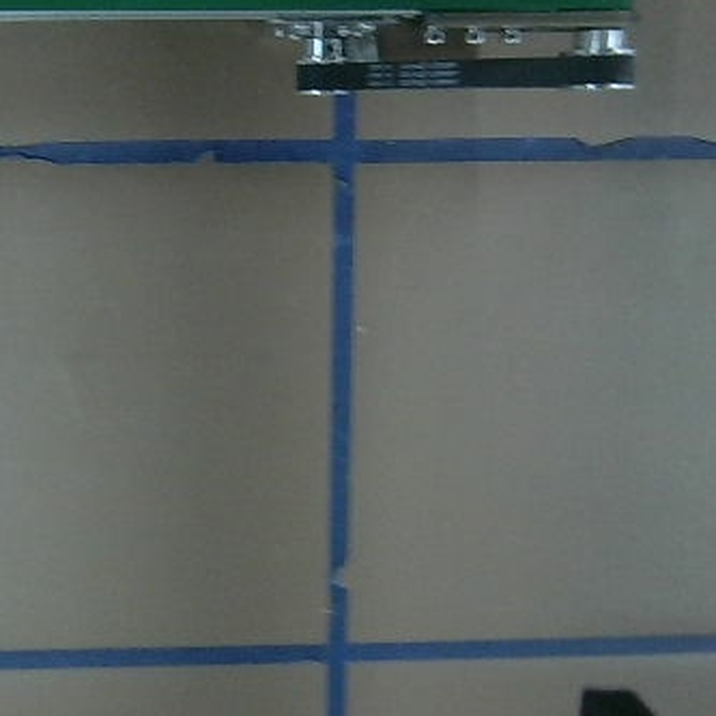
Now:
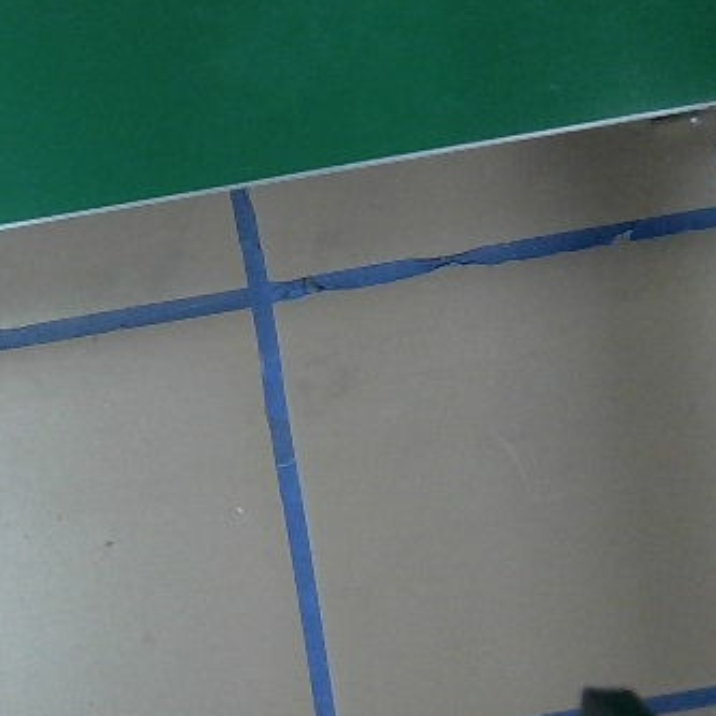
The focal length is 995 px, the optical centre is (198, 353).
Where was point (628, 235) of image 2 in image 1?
[214, 155]
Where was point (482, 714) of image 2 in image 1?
[7, 639]
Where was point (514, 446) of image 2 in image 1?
[68, 366]
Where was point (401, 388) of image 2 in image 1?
out of view
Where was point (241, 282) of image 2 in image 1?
out of view
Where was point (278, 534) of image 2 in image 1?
out of view
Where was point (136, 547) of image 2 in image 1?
out of view
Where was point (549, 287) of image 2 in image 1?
[122, 198]
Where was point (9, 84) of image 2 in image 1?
out of view
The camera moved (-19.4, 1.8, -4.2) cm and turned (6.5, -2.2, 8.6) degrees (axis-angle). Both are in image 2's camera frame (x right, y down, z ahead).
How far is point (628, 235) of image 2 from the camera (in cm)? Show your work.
In image 1: (214, 155)
Lens distortion: small
Corrected for the turn = (214, 155) rotated by (-6.5, 2.2, -8.6) degrees = (231, 267)
Shift in x = 231 - 628 = -397 px
Pixels from centre = 231 - 198 = 33 px
Depth = (focal length * move right - pixels from centre * move ahead) / shift = (995 * (-19.4) - 33 * (-4.2)) / (-397) = (-19303 - (-138.6)) / (-397) = -19164.4 / (-397) = 48.3 cm
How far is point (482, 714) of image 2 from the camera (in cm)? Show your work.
In image 1: (7, 639)
Lens distortion: small
Corrected for the turn = (7, 639) rotated by (-6.5, 2.2, -8.6) degrees = (94, 787)
Shift in x = 94 - 482 = -388 px
Pixels from centre = 94 - 198 = -104 px
Depth = (focal length * move right - pixels from centre * move ahead) / shift = (995 * (-19.4) - (-104) * (-4.2)) / (-388) = (-19303 - 436.8) / (-388) = -19739.8 / (-388) = 50.9 cm
